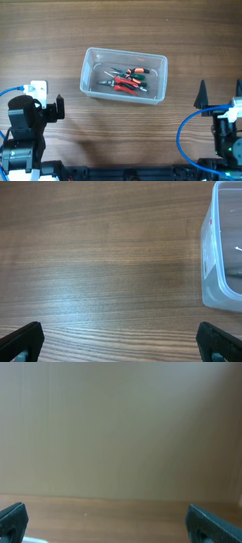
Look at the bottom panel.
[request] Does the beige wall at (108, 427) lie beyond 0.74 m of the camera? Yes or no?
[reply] no
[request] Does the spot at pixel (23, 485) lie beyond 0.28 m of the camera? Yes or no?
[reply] yes
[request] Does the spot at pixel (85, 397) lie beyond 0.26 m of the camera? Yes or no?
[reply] yes
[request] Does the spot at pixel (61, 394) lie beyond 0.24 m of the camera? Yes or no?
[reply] yes
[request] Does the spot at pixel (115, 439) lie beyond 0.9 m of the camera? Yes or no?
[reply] no
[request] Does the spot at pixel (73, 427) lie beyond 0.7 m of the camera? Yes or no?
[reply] no
